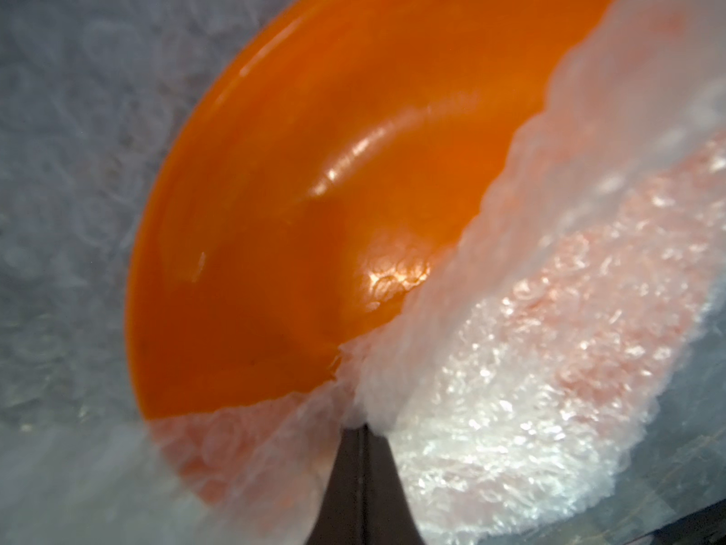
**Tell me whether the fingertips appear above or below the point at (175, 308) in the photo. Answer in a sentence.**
The fingertips appear below the point at (175, 308) in the photo.

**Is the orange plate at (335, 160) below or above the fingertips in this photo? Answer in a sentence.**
In the photo, the orange plate at (335, 160) is above the fingertips.

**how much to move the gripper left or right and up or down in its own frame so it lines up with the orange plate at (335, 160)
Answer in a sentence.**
The alignment correction needed for the orange plate at (335, 160) in the end effector's frame is 0.4 cm left and 7.7 cm up.

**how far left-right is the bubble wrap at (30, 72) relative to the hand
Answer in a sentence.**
The lateral offset of the bubble wrap at (30, 72) from the gripper fingertips is 5.9 cm left.

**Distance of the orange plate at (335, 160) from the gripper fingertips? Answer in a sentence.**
Measured at the fingertips, my distance to the orange plate at (335, 160) is 7.8 cm.

